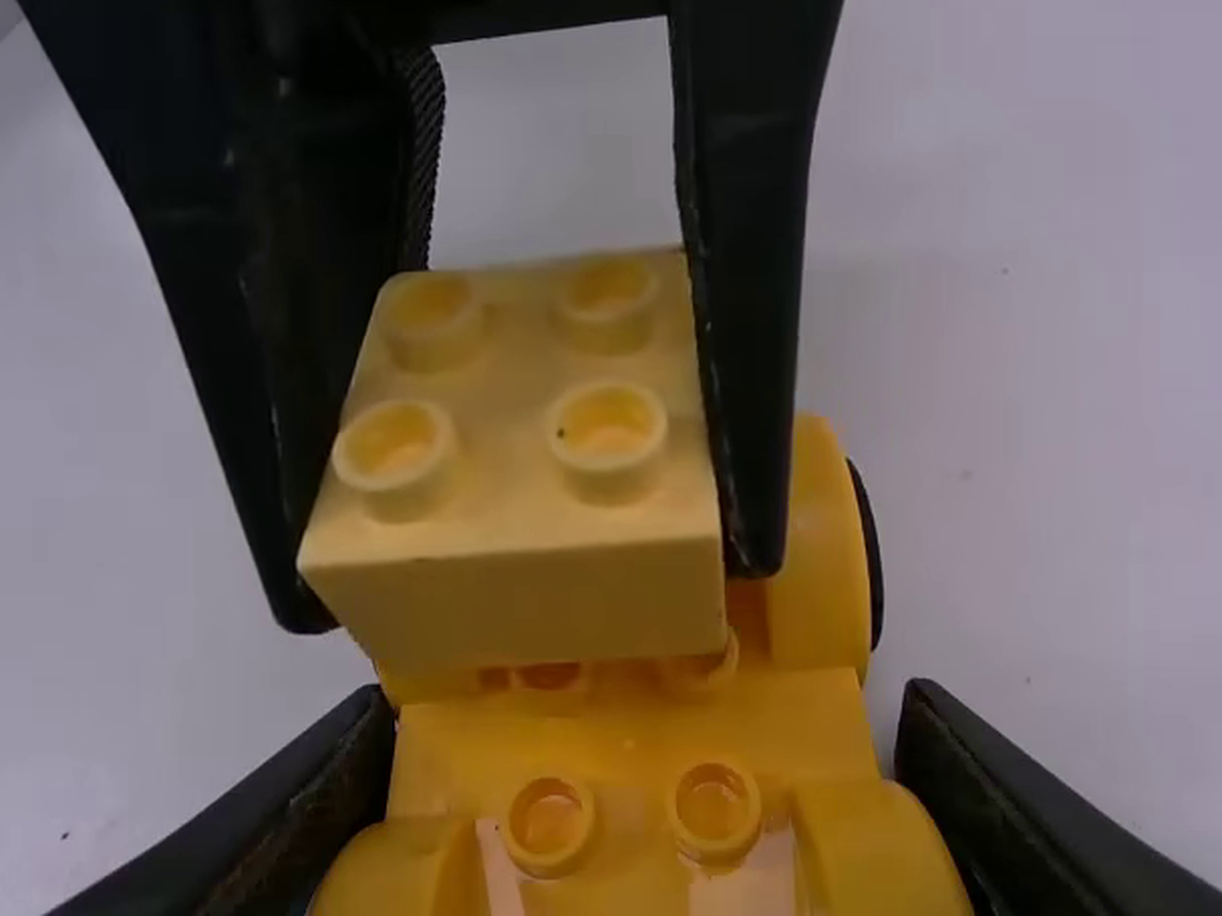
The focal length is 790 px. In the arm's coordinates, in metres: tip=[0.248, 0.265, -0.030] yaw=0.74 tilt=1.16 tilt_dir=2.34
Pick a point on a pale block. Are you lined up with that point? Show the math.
Pale block: pixel (528, 588)
Spot straight below the gripper: (652, 731)
Error right in the image ≈ -0.007 m
Error up in the image ≈ -0.002 m
Image right, in the arm's axes = (cos(yaw), sin(yaw)) = (cos(0.74), sin(0.74)) = (0.738, 0.674)
Image up, in the arm's axes = (-sin(yaw), cos(yaw)) = (-0.674, 0.738)
Move = error right × image right + error up × image up = -0.007 × (0.738, 0.674) + (-0.002) × (-0.674, 0.738) = (-0.004, -0.006) m
Target = tip + move = (0.248, 0.265) + (-0.004, -0.006) = (0.244, 0.259) m
Distance to move = √((-0.004)² + (-0.006)²) = 0.007 m
Lined up (within 0.02 m)? 0.007 < 0.02, so yes
